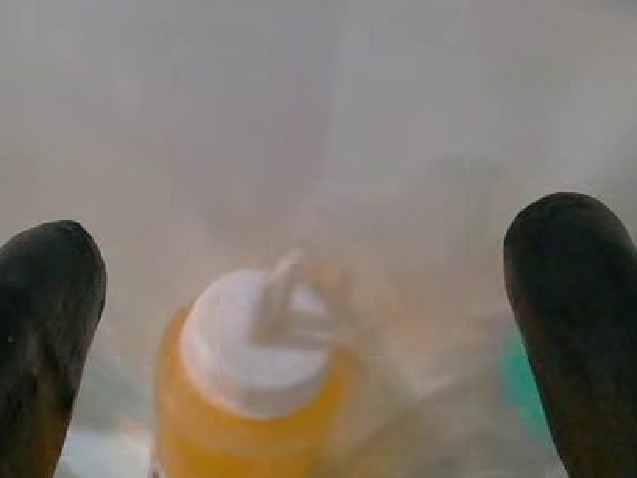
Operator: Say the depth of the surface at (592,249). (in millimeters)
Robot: 84 millimeters.
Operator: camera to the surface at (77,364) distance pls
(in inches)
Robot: 3.3 inches from the camera.
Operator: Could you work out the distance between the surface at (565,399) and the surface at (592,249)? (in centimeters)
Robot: roughly 2.0 centimeters
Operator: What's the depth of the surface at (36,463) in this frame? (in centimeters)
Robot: It's about 7.1 centimeters away.
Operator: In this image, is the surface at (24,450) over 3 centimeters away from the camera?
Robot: Yes.
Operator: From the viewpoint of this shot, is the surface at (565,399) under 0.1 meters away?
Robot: Yes.
